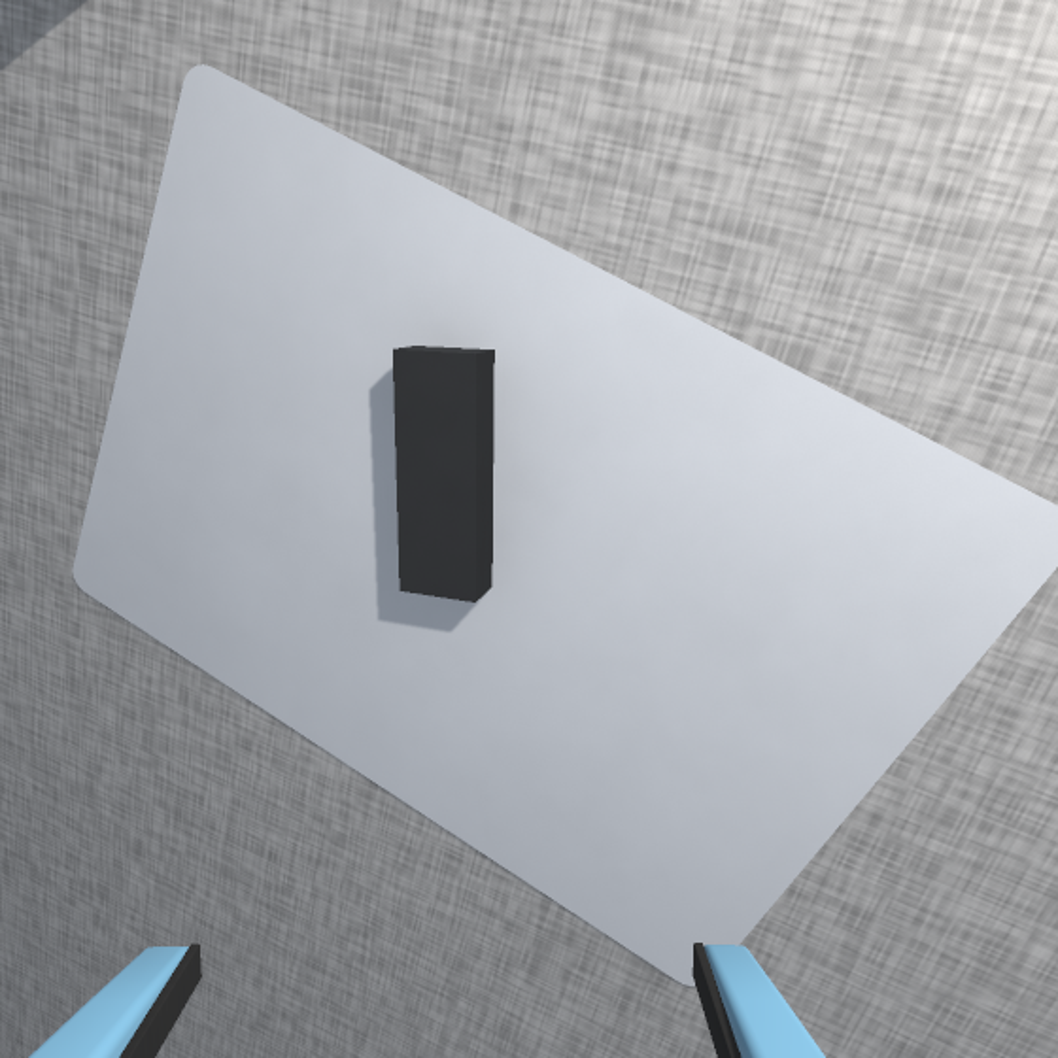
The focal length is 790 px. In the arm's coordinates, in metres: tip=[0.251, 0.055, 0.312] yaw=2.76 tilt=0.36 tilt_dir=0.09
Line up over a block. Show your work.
Block: pixel (444, 469)
Spot straight below the gripper: (683, 513)
Gap right in the picture: about -0.090 m
Gap up in the picture: about 0.016 m
Picture right, in the arm's axes = (cos(yaw), sin(yaw)) = (cos(2.76), sin(2.76)) = (-0.928, 0.372)
Picture up, in the arm's axes = (-sin(yaw), cos(yaw)) = (-0.372, -0.928)
Move = gap right * picture right + gap up * picture up = -0.090 * (-0.928, 0.372) + 0.016 * (-0.372, -0.928) = (0.078, -0.048) m
Target = tip + move = (0.251, 0.055) + (0.078, -0.048) = (0.329, 0.007) m
Length of the move = sqrt(0.078^2 + (-0.048)^2) = 0.092 m
Lined up before the move (within 0.02 m)? 0.092 >= 0.02, so no
